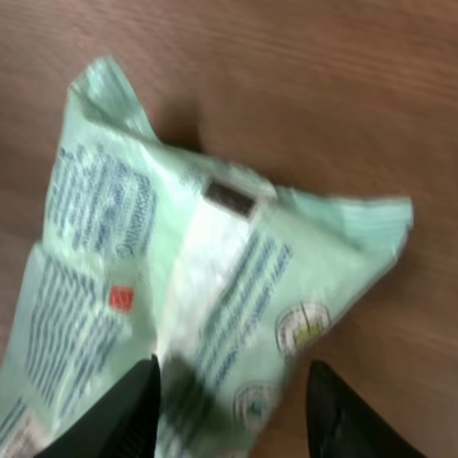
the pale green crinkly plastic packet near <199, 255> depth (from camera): 9 cm.
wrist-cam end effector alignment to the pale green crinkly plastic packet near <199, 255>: Left: 1 cm; up: 3 cm.
